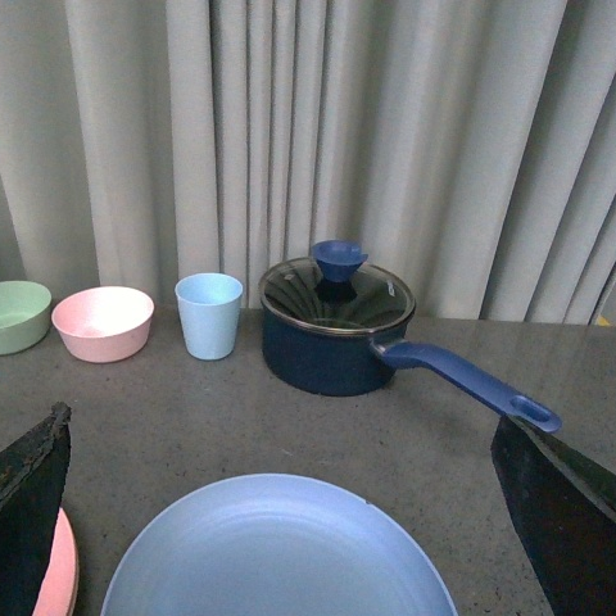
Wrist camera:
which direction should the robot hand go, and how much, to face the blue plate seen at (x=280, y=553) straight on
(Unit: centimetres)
right: 2.5, down: 27.2

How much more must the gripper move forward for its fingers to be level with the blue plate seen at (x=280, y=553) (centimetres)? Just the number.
16.1

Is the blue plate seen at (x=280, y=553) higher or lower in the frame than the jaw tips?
lower

